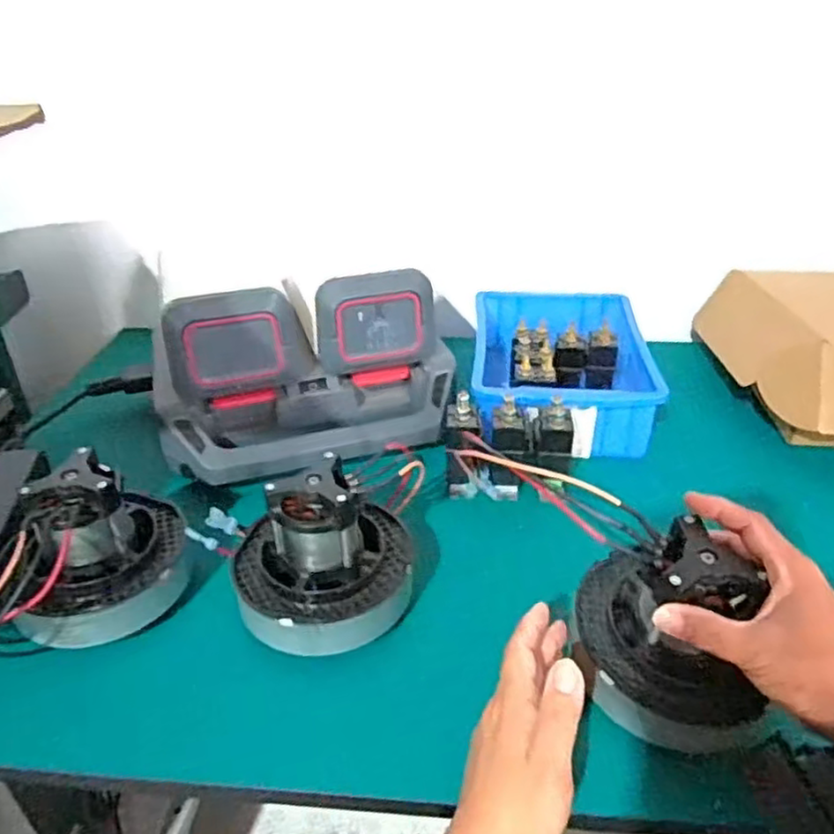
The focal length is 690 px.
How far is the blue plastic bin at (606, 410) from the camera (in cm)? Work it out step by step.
Opposite edges: (470, 382), (667, 383)
Actual size ≈ 21.0 cm
Size in pixels = √((667 - 470)² + (383 - 382)²) = 197 px
Distance = focal length · actual size / size in pixels = 690 · 21.0 / 197 = 73.6 cm
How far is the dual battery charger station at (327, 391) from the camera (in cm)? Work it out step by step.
Opposite edges: (154, 406), (454, 357)
Actual size ≈ 27.7 cm
Size in pixels = √((454 - 154)² + (406 - 357)²) = 304 px
Distance = focal length · actual size / size in pixels = 690 · 27.7 / 304 = 62.9 cm
